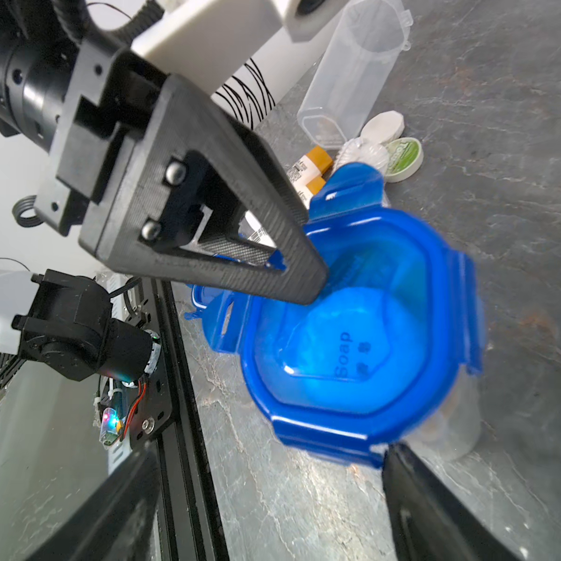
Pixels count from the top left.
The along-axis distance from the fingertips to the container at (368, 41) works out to 38.7 cm.
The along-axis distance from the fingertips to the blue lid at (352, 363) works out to 2.0 cm.
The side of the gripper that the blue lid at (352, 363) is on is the right.
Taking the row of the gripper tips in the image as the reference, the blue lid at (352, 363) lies above it.
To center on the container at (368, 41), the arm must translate right.
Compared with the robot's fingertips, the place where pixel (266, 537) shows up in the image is lower.
